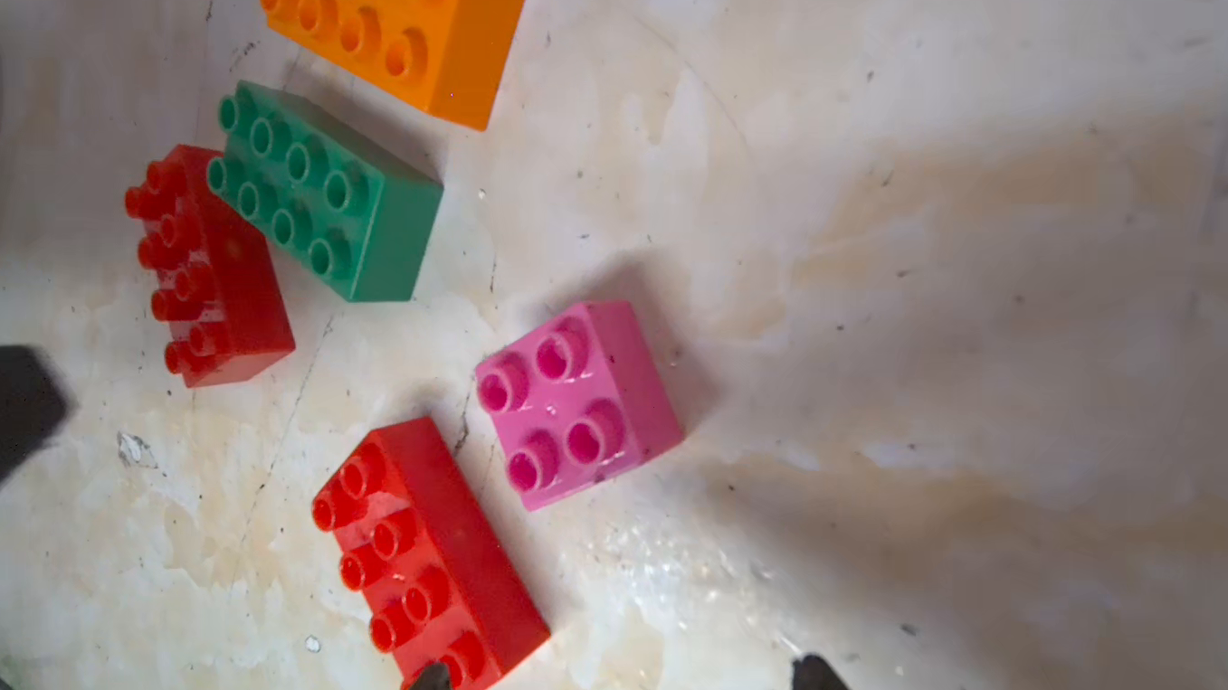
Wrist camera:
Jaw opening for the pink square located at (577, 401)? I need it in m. 0.037 m.
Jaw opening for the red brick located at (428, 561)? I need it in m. 0.038 m.
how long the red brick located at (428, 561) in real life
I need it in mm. 63 mm.
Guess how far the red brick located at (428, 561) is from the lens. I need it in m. 0.150 m.
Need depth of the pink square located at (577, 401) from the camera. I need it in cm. 12.1 cm.
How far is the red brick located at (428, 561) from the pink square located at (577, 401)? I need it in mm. 61 mm.
